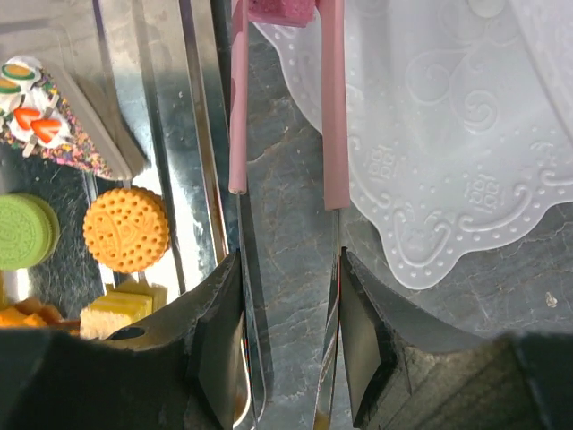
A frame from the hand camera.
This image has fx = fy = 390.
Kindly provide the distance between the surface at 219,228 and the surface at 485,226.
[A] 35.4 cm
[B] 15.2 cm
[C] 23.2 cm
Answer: B
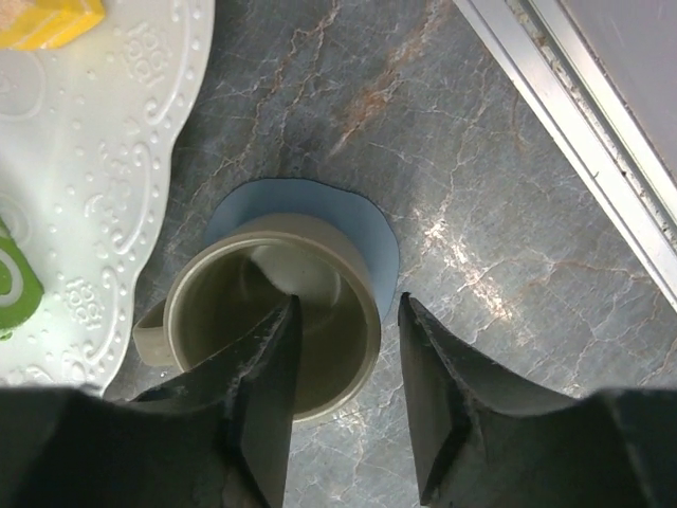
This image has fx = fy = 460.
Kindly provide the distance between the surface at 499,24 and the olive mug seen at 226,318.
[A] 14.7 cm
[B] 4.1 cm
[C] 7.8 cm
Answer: A
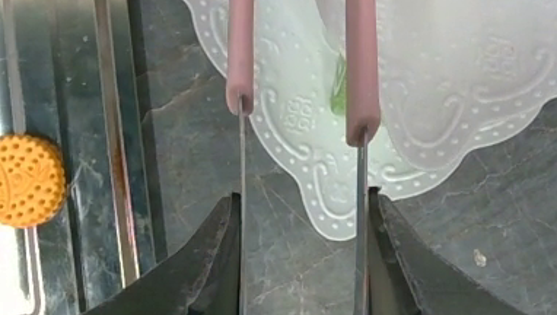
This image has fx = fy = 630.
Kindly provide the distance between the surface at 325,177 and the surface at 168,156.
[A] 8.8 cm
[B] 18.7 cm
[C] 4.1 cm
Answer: A
